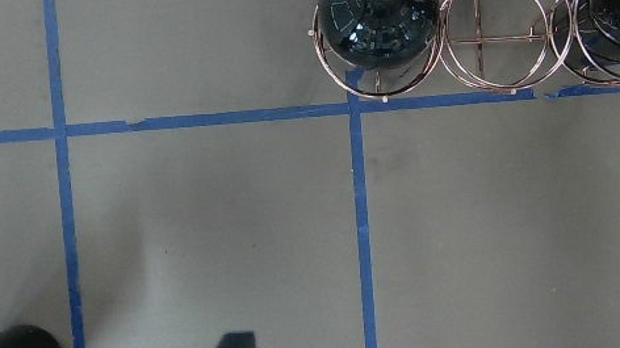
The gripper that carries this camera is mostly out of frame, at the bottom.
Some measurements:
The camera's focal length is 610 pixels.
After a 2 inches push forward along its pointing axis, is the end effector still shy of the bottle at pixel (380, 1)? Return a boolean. True
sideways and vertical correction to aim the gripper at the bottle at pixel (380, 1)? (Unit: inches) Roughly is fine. 1 inch to the left, 4 inches up
